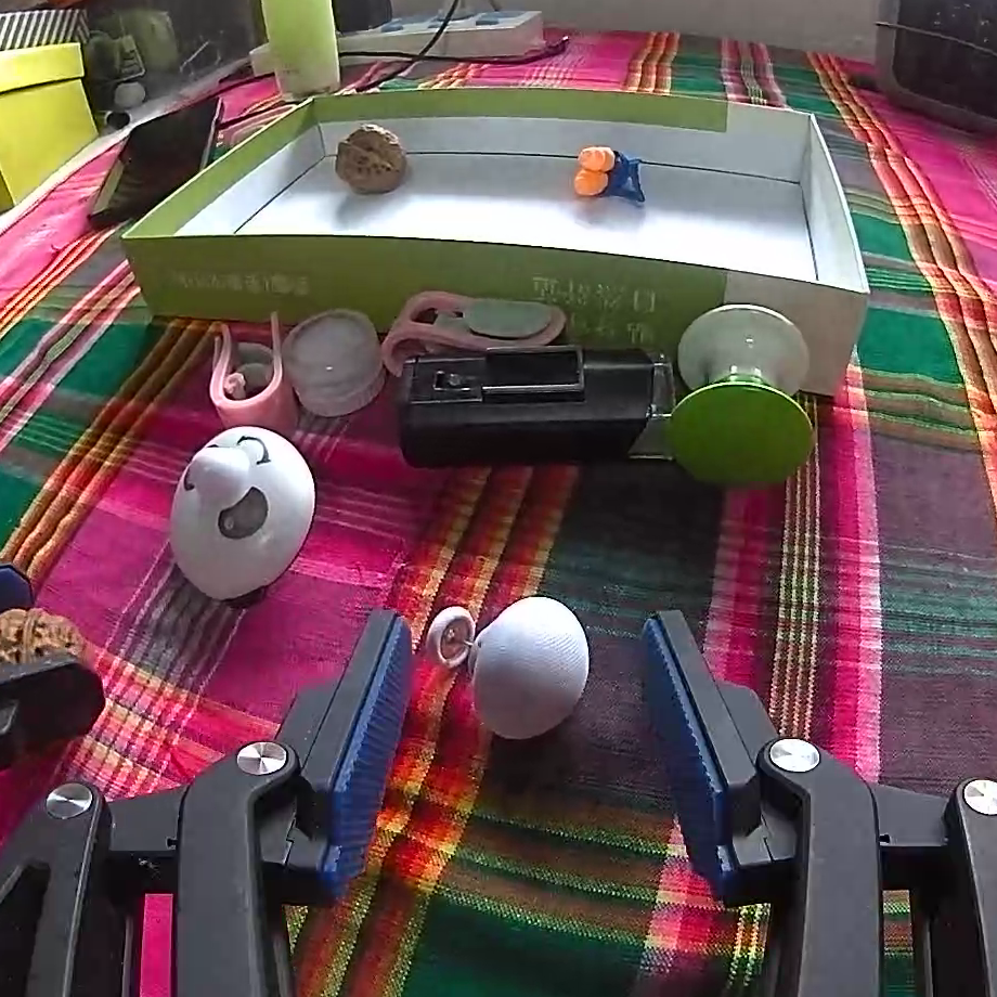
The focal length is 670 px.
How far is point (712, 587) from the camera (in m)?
0.137
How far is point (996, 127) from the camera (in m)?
0.327
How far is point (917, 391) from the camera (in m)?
0.172
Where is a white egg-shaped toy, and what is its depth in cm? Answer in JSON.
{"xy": [531, 682], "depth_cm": 10.6}
